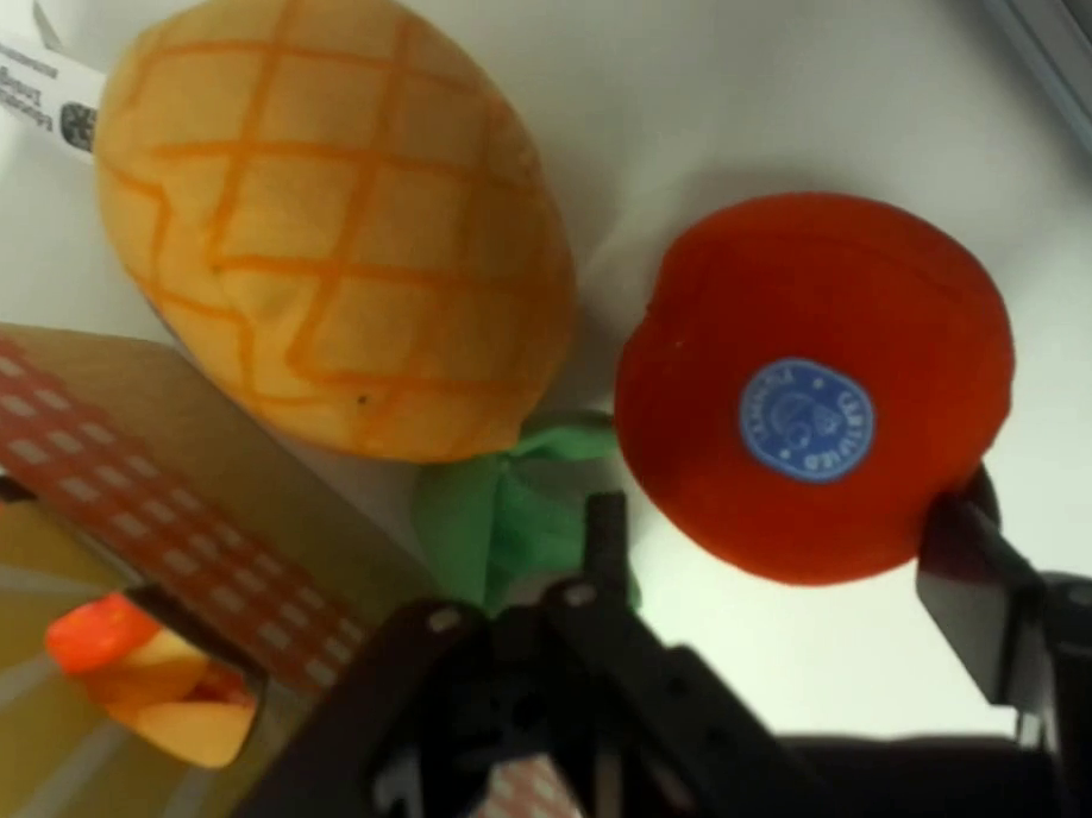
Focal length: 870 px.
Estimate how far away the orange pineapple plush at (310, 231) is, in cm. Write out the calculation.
Real size ≈ 8.3 cm
Endpoints: (106, 231), (564, 231)
Size in the image = 564 − 106 = 458 px
Depth = focal length × real size ÷ size in the image = 870 × 8.3 ÷ 458 = 15.8 cm
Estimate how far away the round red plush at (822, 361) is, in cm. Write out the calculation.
Real size ≈ 7.5 cm
Endpoints: (724, 559), (899, 209)
Size in the image = √((899 − 724)² + (559 − 209)²) = 391 px
Depth = focal length × real size ÷ size in the image = 870 × 7.5 ÷ 391 = 16.7 cm
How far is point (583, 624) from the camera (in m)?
0.116
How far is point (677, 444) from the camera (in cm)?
17.0
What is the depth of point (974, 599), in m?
0.140
